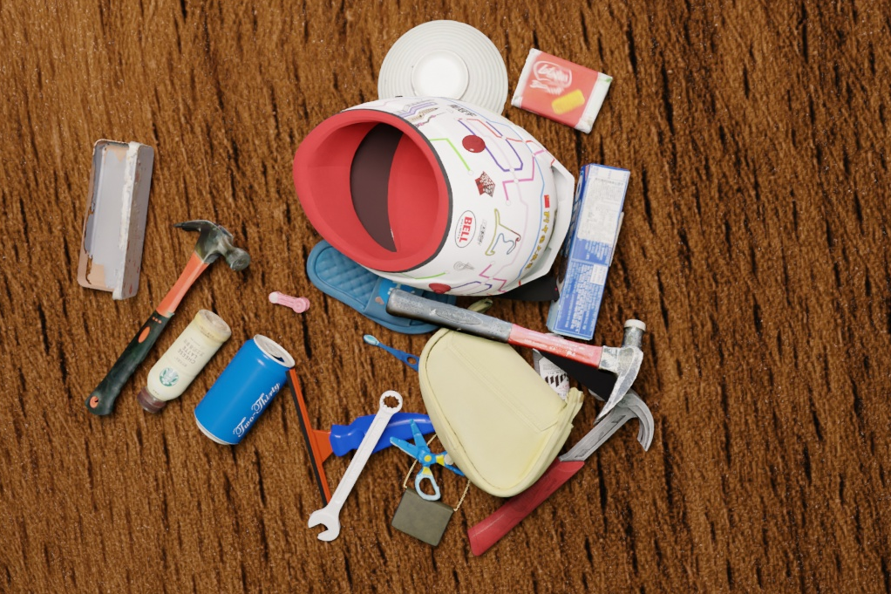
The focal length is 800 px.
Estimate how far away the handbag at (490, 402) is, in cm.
105.1
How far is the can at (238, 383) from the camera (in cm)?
111.7
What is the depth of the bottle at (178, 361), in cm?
113.7
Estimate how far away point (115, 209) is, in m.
1.069
